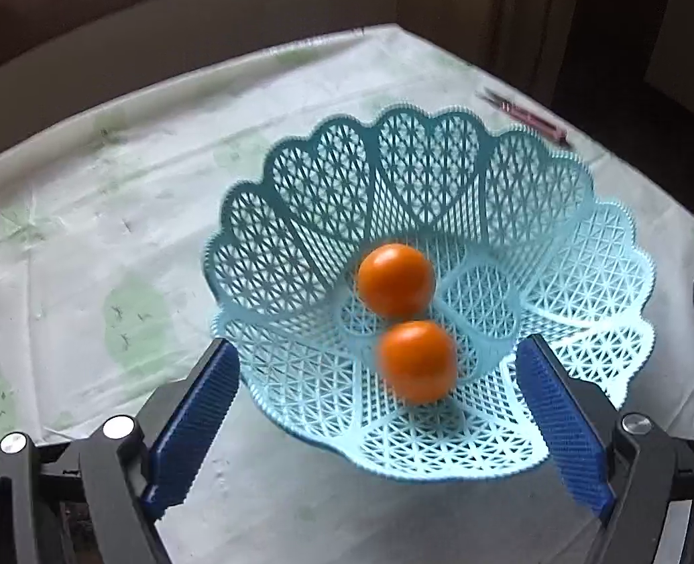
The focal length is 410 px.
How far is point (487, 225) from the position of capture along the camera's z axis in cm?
24.7

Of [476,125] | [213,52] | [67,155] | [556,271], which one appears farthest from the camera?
[213,52]

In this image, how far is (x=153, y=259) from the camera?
24.8cm

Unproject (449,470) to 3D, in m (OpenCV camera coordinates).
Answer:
(0.033, 0.065, 0.127)

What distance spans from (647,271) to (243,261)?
7.77 inches

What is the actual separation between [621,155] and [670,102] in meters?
0.95

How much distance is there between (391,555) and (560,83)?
1.58 m

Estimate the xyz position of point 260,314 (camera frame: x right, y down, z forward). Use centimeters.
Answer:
(-3.9, 1.5, 18.6)

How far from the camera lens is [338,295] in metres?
0.23

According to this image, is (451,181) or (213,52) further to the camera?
(213,52)

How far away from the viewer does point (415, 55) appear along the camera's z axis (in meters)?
0.41

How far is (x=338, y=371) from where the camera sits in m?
0.19

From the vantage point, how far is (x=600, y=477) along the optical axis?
63mm

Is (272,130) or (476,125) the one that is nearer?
(476,125)

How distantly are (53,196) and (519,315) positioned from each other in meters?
0.37

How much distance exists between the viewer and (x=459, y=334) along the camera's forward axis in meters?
0.21

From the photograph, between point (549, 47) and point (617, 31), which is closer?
point (549, 47)

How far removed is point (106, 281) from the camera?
9.36 inches

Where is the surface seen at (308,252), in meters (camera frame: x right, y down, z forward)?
(-0.022, -0.016, 0.231)

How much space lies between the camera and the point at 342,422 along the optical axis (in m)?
0.16

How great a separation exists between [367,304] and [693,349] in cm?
21.0

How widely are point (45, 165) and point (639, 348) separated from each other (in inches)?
18.44

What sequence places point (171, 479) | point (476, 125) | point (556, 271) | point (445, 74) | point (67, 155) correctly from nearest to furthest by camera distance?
point (171, 479), point (556, 271), point (476, 125), point (67, 155), point (445, 74)
